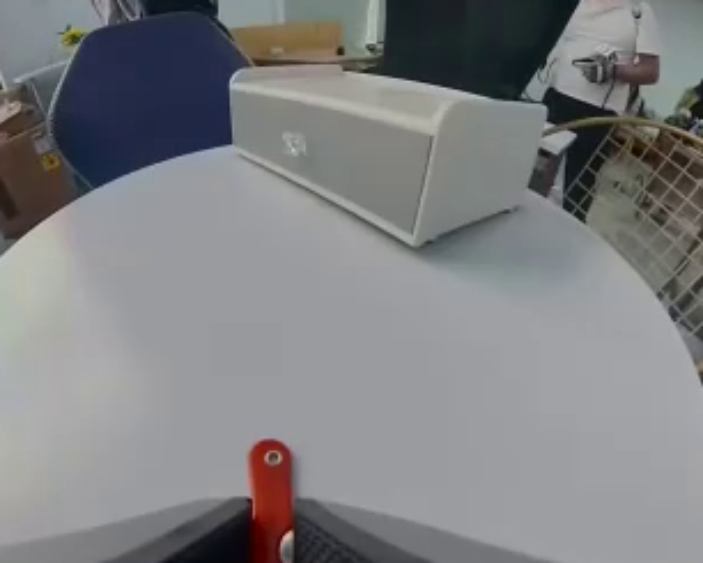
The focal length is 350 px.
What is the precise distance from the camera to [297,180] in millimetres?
280

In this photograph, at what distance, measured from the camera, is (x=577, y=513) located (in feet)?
0.349

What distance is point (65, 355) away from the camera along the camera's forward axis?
0.134 meters

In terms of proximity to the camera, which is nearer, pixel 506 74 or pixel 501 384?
pixel 501 384

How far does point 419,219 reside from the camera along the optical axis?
0.202 metres

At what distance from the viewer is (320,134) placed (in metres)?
0.236

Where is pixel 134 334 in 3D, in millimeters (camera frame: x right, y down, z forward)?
(-109, 25, 151)

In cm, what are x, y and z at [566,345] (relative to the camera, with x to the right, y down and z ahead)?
(11.3, 3.0, 17.2)

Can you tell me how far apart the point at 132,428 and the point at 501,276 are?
21.2cm

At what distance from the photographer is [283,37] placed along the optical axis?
2.895m

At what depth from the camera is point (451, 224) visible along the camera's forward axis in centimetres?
22.4

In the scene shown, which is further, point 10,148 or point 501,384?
point 10,148

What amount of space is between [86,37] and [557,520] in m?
0.956

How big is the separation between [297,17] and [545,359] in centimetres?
406.1

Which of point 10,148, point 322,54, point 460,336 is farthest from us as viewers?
point 322,54

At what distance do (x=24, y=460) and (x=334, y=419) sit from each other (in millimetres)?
133

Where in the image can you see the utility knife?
(269, 522)

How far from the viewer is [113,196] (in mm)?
275
